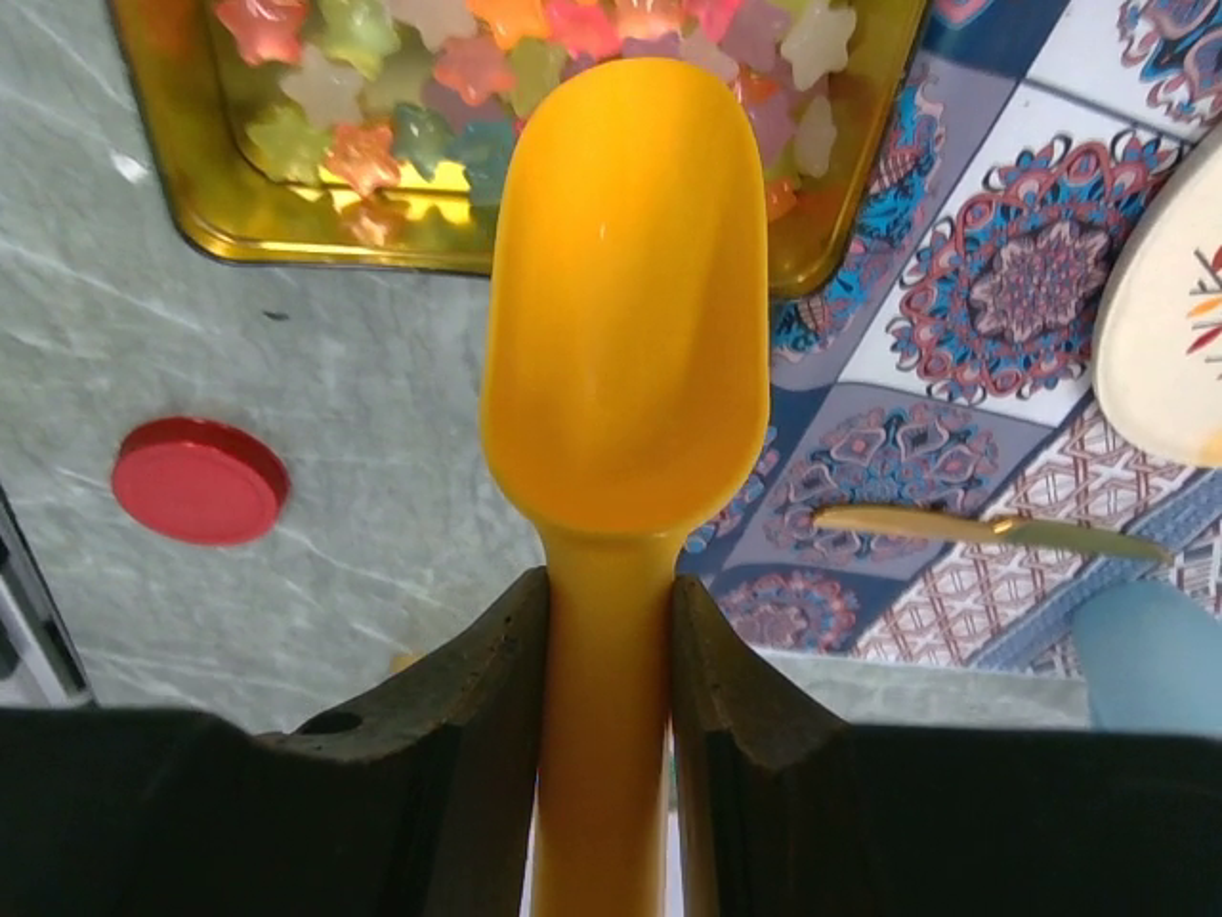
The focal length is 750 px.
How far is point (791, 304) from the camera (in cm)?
26.0
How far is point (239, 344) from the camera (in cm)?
26.7
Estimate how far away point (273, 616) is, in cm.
38.4
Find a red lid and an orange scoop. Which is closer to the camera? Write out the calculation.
Red lid: at (199, 480), depth ≈ 29.6 cm
Orange scoop: at (627, 325), depth ≈ 13.1 cm
Depths: 13.1 < 29.6
Closer to the camera: orange scoop
